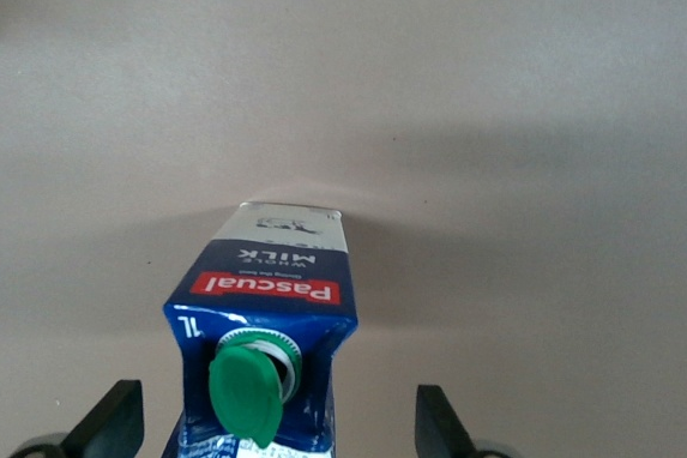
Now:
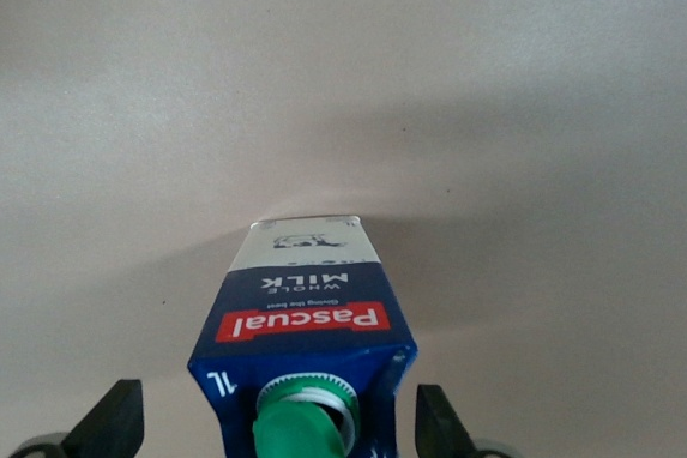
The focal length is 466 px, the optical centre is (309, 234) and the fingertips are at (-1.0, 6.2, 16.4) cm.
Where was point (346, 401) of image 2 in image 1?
[291, 357]
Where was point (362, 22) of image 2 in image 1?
[371, 34]
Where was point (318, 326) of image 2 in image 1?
[279, 293]
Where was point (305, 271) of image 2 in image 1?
[279, 249]
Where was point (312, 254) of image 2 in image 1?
[288, 236]
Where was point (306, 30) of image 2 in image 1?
[318, 33]
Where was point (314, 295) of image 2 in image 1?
[282, 269]
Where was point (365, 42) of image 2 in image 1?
[370, 53]
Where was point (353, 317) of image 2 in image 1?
[310, 290]
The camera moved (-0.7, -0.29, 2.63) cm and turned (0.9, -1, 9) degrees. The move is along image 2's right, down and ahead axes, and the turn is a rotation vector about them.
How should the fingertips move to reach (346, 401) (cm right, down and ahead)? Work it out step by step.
In image 1: (291, 357)
Lens distortion: small
Without the rotation = (291, 357) rotated by (-0.9, 1, -9) degrees = (319, 365)
Shift in y = 365 − 401 = -36 px
Pixels from centre = 365 − 234 = 131 px
Depth = (focal length × move down − pixels from centre × move ahead) ÷ shift = (466 × (-0.29) − 131 × 2.63) ÷ (-36) = (-135.14 − 344.53) ÷ (-36) = -479.67 ÷ (-36) = 13.3 cm
Right of the camera = (x − centre x) × depth ÷ focal length = (346 − 309) × 13.3 ÷ 466 = 1.1 cm
Down from the camera = (y − centre y) × depth ÷ focal length = (401 − 234) × 13.3 ÷ 466 = 4.8 cm
Offset = (right, down, depth) − fingertips = (1.1, 4.8, 13.3) − (-1.0, 6.2, 16.4) = (2.1, -1.4, -3.1) cm
Between the fingers? maybe
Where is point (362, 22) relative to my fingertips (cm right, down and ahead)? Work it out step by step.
In image 1: (371, 34)
Lens distortion: small
Without the rotation = (371, 34) rotated by (-0.9, 1, -9) degrees = (347, 34)
Shift in x = 347 − 362 = -15 px
Pixels from centre = 347 − 309 = 38 px
Depth = (focal length × move right − pixels from centre × move ahead) ÷ shift = (466 × (-0.7) − 38 × 2.63) ÷ (-15) = (-326.2 − 99.94) ÷ (-15) = -426.14 ÷ (-15) = 28.4 cm
Right of the camera = (x − centre x) × depth ÷ focal length = (362 − 309) × 28.4 ÷ 466 = 3.2 cm
Down from the camera = (y − centre y) × depth ÷ focal length = (22 − 234) × 28.4 ÷ 466 = -12.9 cm
Offset = (right, down, depth) − fingertips = (3.2, -12.9, 28.4) − (-1.0, 6.2, 16.4) = (4.2, -19.1, 12.0) cm
Between the fingers? no
